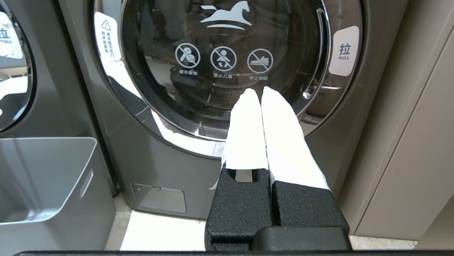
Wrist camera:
How big is the white pull label at (346, 35) along its longest side? Tell me briefly.
Answer:
I make the white pull label at (346, 35) about 0.095 metres.
